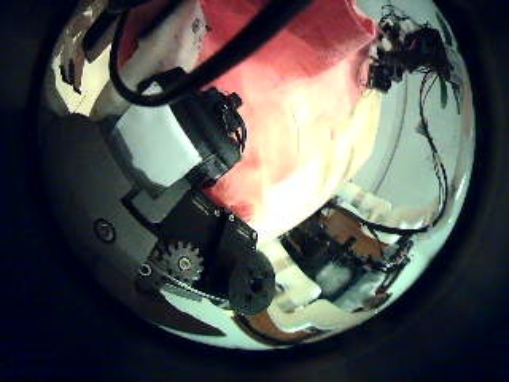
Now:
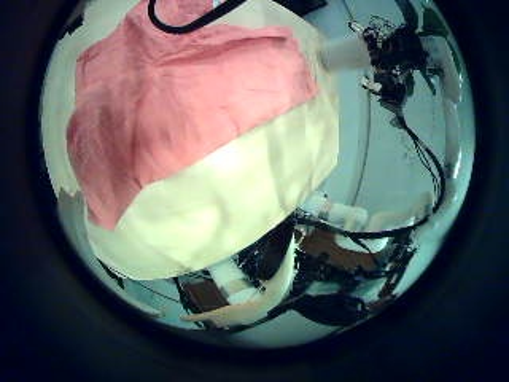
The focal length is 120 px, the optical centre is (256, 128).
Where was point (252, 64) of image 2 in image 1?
[333, 64]
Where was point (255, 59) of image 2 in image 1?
[335, 58]
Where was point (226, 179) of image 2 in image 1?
[301, 173]
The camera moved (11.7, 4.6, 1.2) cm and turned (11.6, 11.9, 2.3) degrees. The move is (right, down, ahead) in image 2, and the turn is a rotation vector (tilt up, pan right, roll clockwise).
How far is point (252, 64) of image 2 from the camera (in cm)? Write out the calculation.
Match in image 1: (333, 64)
Lens distortion: too large to triangulate
Depth ≈ 24.0 cm
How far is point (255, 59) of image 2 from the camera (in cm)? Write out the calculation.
Match in image 1: (335, 58)
Lens distortion: too large to triangulate
Depth ≈ 24.3 cm
